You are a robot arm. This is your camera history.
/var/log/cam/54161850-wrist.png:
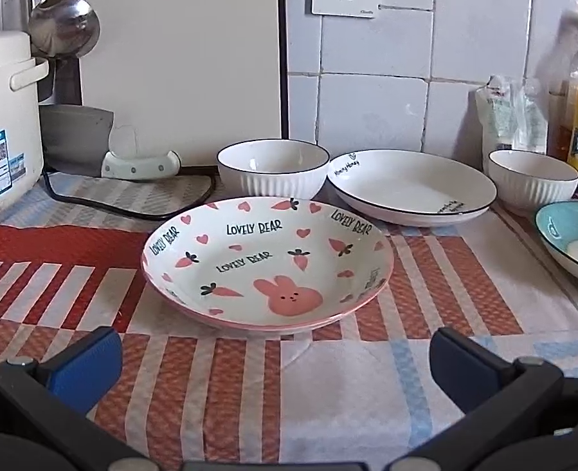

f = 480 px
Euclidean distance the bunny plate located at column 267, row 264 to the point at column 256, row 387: 13.8 cm.
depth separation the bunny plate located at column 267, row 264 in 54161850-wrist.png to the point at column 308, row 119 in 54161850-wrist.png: 22.6 cm.
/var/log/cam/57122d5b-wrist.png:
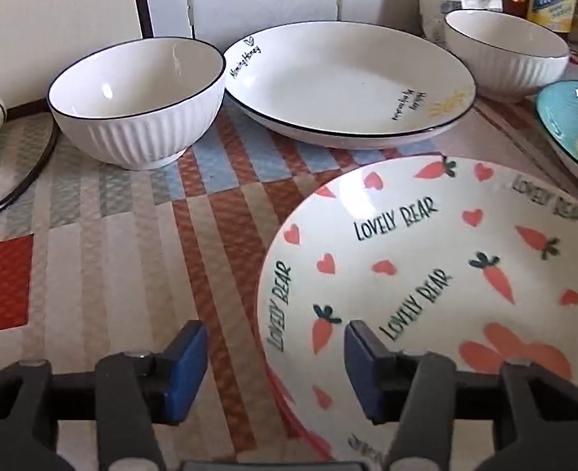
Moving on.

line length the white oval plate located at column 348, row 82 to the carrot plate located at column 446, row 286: 21.7 cm.
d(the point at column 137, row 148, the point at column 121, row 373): 20.2 cm.
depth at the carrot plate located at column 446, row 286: 23.3 cm.
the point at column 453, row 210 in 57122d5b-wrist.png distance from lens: 26.1 cm.
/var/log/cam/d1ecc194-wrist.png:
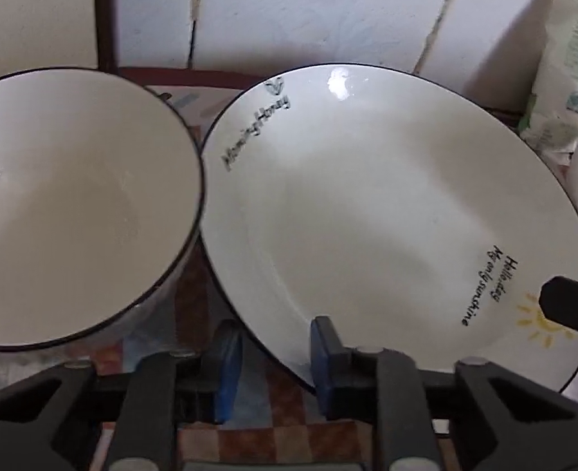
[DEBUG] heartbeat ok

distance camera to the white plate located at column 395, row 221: 23.4 cm.
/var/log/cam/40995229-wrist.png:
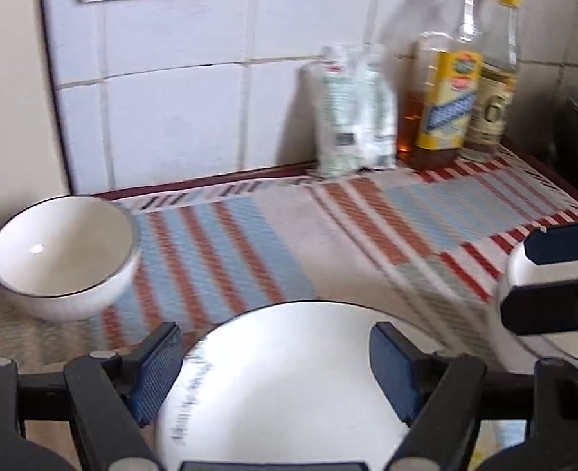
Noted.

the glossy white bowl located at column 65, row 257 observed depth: 37.1 cm.
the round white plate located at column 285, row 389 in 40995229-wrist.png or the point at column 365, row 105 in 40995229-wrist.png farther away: The point at column 365, row 105 in 40995229-wrist.png.
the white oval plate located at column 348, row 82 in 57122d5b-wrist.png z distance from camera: 38.4 cm.
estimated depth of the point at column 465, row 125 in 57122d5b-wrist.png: 35.3 cm.
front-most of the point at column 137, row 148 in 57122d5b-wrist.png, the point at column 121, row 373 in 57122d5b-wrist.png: The point at column 121, row 373 in 57122d5b-wrist.png.
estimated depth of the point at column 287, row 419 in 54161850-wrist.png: 26.8 cm.
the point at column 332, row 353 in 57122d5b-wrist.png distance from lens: 20.2 cm.
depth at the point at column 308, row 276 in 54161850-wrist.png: 39.5 cm.
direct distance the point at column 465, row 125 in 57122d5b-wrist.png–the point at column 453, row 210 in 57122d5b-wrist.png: 12.5 cm.
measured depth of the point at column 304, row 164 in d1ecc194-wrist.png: 23.9 cm.
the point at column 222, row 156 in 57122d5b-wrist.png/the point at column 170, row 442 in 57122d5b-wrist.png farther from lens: The point at column 222, row 156 in 57122d5b-wrist.png.
